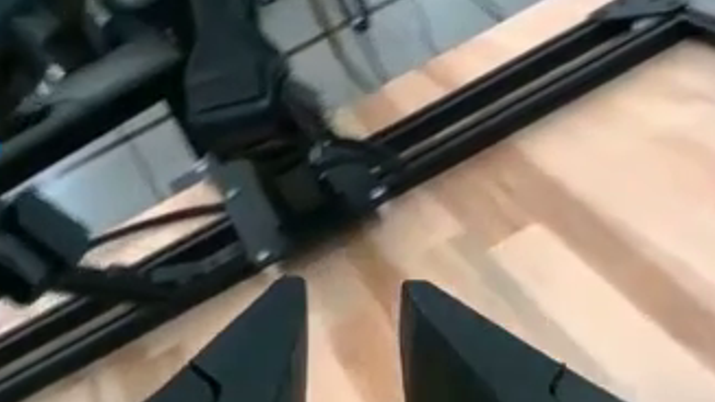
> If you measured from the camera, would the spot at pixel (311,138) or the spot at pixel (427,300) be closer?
The spot at pixel (427,300)
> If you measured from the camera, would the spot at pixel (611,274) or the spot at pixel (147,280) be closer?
The spot at pixel (611,274)
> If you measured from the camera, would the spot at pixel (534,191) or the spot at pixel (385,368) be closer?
The spot at pixel (385,368)
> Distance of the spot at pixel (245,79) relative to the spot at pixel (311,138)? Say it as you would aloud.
Eighty-eight millimetres
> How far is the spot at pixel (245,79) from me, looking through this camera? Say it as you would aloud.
Five hundred five millimetres
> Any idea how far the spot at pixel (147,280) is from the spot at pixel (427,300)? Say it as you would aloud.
Five hundred four millimetres
